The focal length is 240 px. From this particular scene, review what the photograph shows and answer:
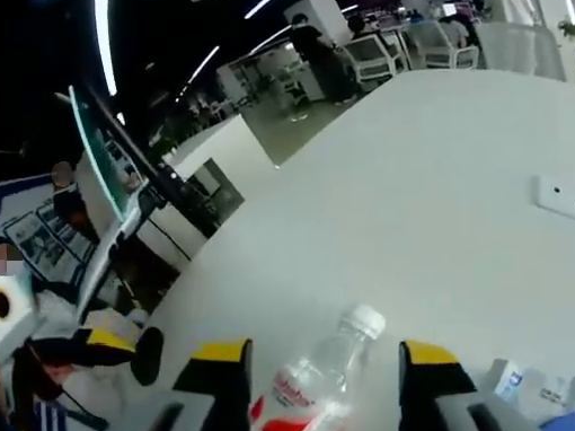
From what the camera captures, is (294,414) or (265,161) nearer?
(294,414)

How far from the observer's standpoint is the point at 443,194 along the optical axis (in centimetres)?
22.4

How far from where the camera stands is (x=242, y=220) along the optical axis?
413mm

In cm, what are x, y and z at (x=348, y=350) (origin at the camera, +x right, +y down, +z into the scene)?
(3.8, 8.7, 13.1)

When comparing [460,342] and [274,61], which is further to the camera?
[274,61]

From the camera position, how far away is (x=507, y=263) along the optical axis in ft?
0.434

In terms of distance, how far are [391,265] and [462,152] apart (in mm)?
203

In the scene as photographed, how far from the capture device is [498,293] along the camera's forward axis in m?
0.122

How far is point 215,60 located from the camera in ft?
14.043

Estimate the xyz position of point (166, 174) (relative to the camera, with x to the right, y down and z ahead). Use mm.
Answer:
(-266, -94, 463)

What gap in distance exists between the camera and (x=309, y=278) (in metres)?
0.245

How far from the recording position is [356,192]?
1.005 feet

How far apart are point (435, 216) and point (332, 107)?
3336 millimetres

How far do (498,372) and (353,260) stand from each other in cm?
17.4

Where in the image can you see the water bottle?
[315,389]

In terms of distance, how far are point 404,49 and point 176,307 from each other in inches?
142.18

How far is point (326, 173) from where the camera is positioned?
381 millimetres

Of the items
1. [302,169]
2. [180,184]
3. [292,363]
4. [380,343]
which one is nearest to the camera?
[292,363]
